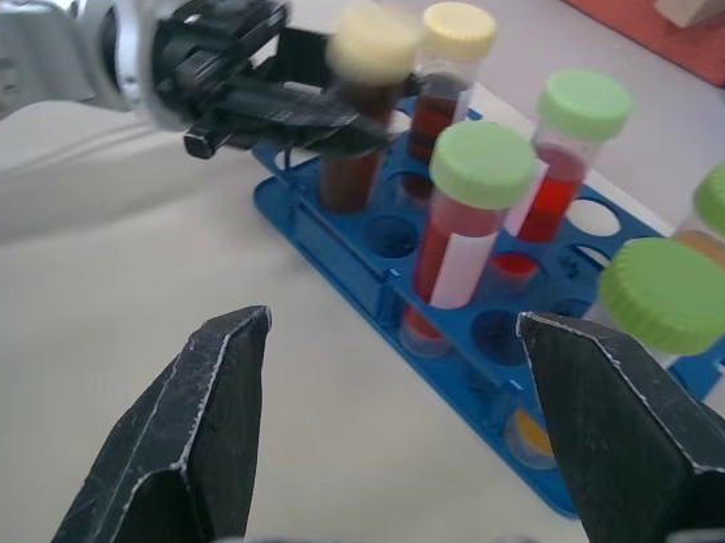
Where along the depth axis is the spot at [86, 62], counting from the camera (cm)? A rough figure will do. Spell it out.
twenty-three centimetres
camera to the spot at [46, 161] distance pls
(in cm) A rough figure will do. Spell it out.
thirty-one centimetres
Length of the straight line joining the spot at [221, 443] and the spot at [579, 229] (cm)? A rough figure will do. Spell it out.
twenty-four centimetres
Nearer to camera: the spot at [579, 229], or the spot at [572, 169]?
the spot at [572, 169]
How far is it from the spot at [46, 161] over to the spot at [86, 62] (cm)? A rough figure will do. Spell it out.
twelve centimetres
